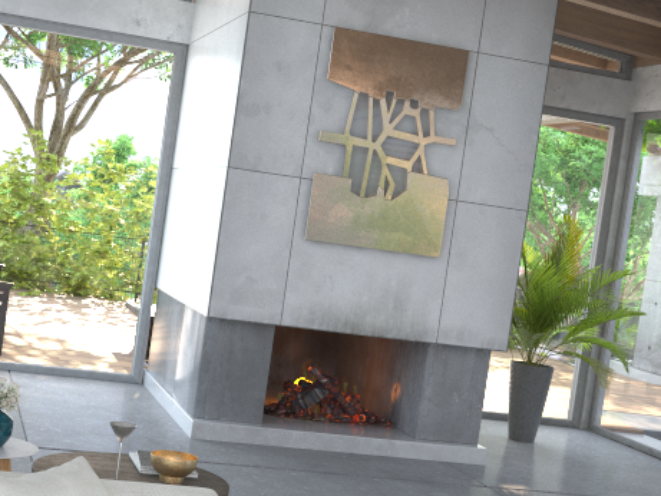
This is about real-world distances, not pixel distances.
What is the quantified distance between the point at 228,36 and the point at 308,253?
5.10ft

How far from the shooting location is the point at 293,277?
8041 millimetres

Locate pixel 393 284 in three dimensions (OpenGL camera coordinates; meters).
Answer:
(0.41, -0.24, -8.24)

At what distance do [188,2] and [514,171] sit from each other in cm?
305

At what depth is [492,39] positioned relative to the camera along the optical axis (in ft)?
27.3

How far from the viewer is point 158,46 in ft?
32.2

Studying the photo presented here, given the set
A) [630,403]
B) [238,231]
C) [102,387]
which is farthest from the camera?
[630,403]

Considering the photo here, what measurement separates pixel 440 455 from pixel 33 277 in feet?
11.4

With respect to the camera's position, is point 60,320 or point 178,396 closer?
point 178,396

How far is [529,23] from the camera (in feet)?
27.6

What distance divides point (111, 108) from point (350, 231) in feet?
8.75

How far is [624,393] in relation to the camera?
10.6 metres

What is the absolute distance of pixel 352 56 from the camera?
316 inches

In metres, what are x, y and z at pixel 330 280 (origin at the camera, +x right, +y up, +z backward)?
(0.00, -0.21, -8.11)

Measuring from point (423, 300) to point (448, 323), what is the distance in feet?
0.76

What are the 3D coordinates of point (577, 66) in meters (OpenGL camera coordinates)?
(2.07, 1.53, -10.82)

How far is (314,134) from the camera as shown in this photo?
803 cm

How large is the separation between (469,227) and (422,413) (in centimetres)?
128

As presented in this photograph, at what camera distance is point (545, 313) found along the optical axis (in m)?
9.71

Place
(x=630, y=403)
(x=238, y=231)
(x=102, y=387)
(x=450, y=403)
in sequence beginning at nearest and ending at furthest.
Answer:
(x=238, y=231)
(x=450, y=403)
(x=102, y=387)
(x=630, y=403)

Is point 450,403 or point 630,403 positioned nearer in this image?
point 450,403

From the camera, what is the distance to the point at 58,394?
347 inches

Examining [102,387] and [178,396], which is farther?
[102,387]
